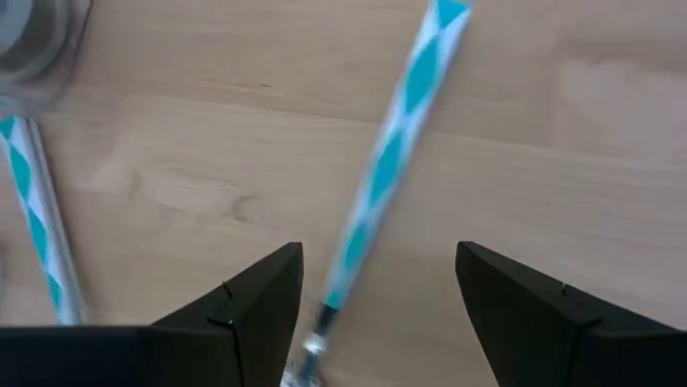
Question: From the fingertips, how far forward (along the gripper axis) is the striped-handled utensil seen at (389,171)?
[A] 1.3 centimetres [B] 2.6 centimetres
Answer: B

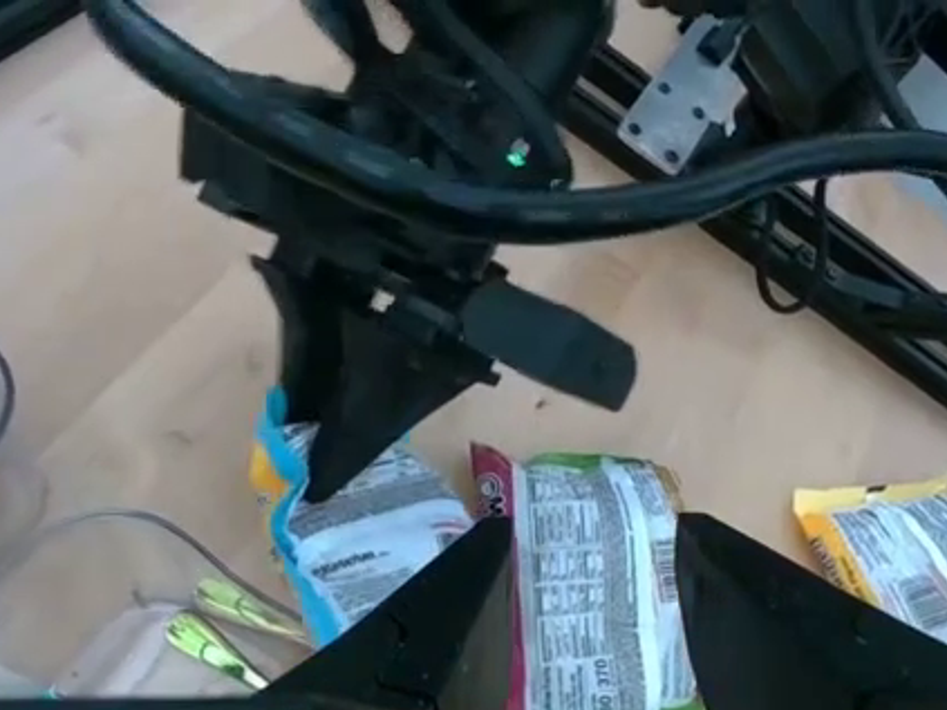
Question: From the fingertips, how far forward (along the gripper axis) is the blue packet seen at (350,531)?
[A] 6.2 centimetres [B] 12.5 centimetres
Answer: B

